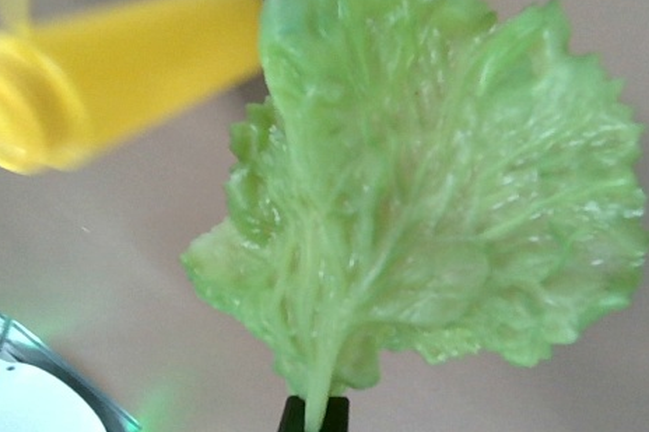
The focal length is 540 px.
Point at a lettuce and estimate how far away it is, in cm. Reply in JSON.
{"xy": [438, 199], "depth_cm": 12.5}
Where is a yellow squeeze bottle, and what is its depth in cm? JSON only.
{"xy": [39, 97], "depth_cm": 16.4}
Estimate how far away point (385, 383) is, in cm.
38.1
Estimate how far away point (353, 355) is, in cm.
14.6
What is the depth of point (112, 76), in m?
0.187
